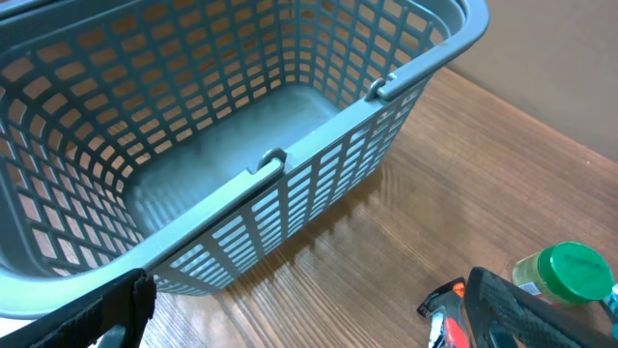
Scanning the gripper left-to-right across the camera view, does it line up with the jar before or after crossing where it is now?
After

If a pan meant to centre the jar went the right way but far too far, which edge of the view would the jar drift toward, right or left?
Left

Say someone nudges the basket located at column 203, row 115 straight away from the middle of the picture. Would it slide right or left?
Left

